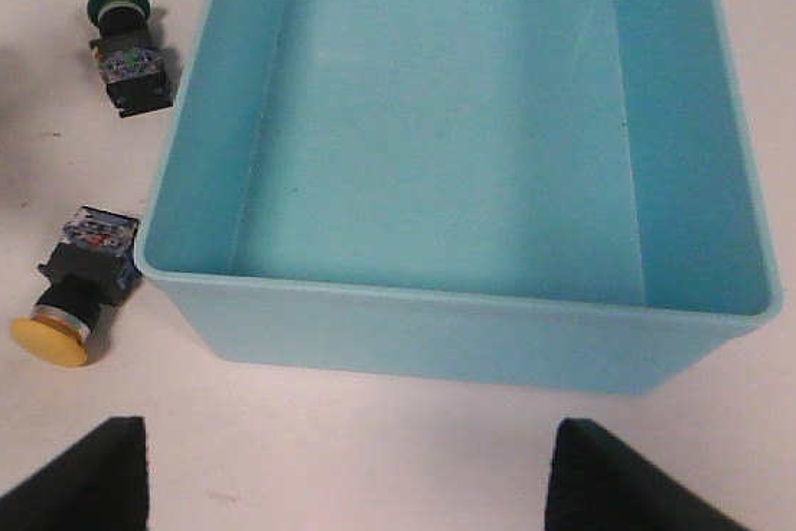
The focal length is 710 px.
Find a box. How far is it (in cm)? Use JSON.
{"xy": [466, 173], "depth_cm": 40.3}
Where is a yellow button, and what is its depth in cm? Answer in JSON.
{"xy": [54, 344], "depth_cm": 33.2}
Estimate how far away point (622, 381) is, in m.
0.323
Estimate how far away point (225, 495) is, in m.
0.326
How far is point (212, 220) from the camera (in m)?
0.348
